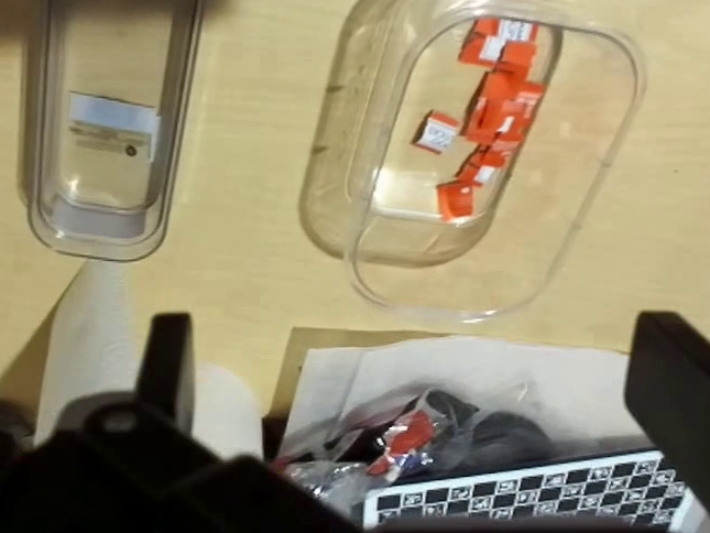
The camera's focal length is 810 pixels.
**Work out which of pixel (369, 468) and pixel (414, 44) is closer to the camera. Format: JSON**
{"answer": "pixel (414, 44)"}

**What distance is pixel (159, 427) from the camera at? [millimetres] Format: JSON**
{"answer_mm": 112}

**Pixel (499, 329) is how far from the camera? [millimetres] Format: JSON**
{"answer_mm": 619}

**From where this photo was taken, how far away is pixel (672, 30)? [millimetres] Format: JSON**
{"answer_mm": 502}

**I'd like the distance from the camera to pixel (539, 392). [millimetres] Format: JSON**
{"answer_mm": 657}

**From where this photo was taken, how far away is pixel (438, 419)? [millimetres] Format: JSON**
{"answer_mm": 637}

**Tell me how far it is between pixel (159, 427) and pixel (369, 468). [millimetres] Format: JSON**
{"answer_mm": 539}

